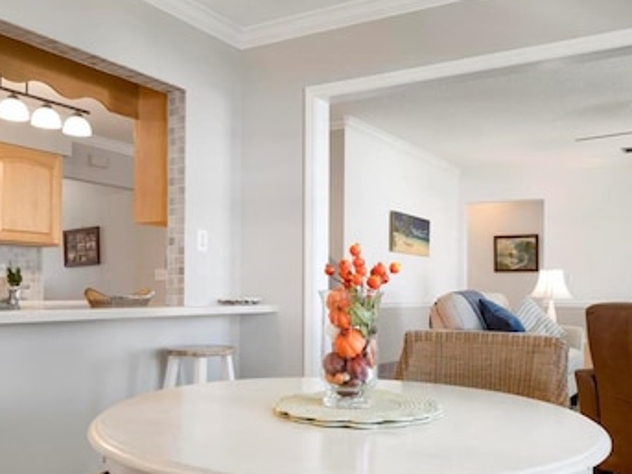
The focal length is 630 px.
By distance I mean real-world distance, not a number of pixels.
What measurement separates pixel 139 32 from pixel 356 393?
237 centimetres

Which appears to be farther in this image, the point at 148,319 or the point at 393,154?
the point at 393,154

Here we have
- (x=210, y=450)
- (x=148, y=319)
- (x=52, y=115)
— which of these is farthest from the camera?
(x=52, y=115)

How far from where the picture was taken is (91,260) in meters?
6.94

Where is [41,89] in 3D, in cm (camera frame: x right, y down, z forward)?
(-199, -106, 479)

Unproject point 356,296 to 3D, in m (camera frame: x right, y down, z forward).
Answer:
(0.09, 0.12, 1.30)

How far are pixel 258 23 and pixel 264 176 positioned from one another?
0.81 m

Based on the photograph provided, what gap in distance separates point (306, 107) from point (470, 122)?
2.46 metres

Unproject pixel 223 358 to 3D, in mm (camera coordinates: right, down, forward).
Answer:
(-465, 621, 3180)

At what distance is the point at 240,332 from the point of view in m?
3.50

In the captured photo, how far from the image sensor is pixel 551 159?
6731mm

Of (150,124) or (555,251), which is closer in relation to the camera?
(150,124)

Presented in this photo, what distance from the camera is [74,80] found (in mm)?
3310

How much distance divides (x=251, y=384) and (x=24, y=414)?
119 centimetres

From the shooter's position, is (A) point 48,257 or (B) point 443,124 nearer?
(B) point 443,124

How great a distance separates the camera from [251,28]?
3.57 m

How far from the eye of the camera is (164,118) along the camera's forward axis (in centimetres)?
341

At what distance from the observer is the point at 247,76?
12.1ft

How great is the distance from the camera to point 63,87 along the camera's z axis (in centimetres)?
329

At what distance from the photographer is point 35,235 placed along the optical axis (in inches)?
203

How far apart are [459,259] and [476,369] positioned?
5634 millimetres

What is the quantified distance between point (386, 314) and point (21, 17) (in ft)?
13.2

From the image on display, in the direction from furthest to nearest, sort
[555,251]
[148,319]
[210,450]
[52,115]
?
[555,251] → [52,115] → [148,319] → [210,450]
